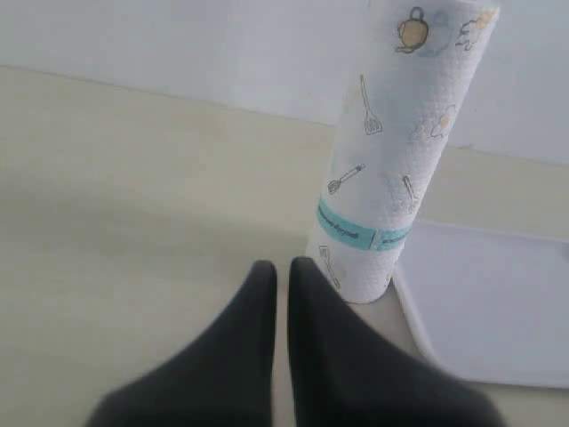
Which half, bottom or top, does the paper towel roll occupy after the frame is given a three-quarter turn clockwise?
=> top
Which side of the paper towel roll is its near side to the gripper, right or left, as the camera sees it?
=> left
